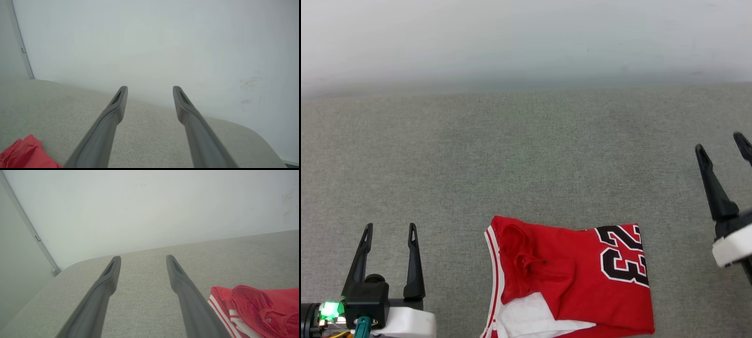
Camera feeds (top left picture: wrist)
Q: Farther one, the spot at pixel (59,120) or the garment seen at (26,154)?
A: The spot at pixel (59,120).
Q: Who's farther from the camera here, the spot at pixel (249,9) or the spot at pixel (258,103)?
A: The spot at pixel (258,103).
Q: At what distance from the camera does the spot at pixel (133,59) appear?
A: 59.7 cm.
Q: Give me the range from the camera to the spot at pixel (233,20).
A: 43.6 cm.
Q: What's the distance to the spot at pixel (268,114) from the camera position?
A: 51.4 cm.
